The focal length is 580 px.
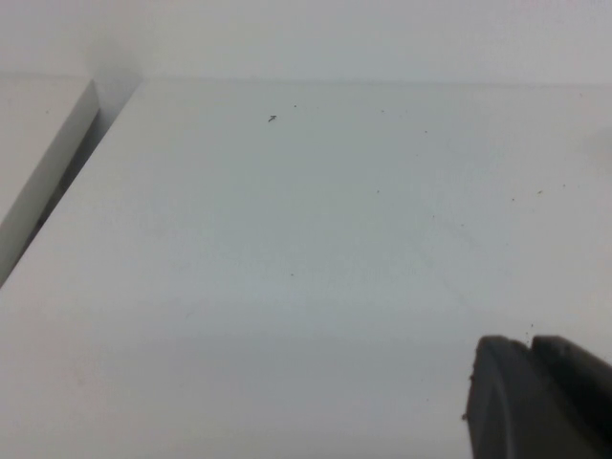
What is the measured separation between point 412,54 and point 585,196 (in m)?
0.212

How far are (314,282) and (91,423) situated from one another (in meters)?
0.145

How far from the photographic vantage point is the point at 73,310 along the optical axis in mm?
337

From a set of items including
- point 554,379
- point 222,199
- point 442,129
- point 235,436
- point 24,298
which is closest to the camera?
point 554,379

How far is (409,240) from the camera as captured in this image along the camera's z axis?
1.255 feet

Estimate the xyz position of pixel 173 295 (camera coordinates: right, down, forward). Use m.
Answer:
(-0.077, 0.035, 0.346)

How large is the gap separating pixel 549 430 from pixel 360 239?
0.306m

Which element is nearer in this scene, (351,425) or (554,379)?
(554,379)

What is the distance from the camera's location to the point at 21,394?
29.2 cm

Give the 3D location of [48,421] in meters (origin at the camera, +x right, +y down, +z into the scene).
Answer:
(-0.122, 0.089, 0.280)

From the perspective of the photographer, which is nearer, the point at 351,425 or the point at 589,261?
the point at 351,425

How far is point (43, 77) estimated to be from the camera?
570 mm

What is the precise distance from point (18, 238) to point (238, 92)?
24.9cm

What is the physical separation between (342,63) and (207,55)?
5.09 inches

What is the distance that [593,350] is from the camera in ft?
1.009

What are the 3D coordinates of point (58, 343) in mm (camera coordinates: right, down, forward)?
(-133, 58, 317)

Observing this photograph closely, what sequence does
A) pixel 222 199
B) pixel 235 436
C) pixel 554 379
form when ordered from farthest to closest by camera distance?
pixel 222 199 > pixel 235 436 > pixel 554 379

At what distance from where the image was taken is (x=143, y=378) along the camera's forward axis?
0.300 metres

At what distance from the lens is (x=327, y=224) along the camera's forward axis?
398 millimetres

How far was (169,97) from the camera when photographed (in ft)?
1.816

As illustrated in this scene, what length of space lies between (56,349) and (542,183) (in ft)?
1.126

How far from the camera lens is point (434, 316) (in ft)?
1.085

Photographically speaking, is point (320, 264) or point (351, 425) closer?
point (351, 425)
